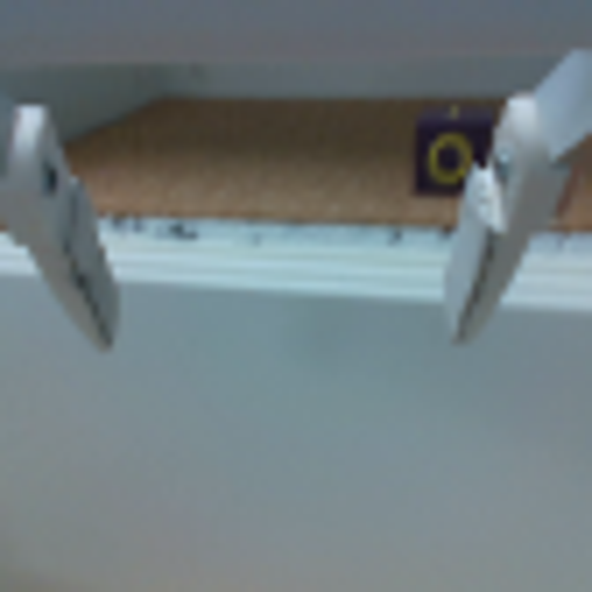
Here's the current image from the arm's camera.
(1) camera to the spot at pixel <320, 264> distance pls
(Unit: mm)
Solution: 328 millimetres
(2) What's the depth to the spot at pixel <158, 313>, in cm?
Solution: 31.9 centimetres
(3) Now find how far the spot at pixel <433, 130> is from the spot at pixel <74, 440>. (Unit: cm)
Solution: 22.6 centimetres
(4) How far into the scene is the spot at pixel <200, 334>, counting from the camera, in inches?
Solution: 12.5 inches
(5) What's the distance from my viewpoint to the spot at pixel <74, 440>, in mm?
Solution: 356 millimetres
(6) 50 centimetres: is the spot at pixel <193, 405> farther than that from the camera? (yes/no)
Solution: no
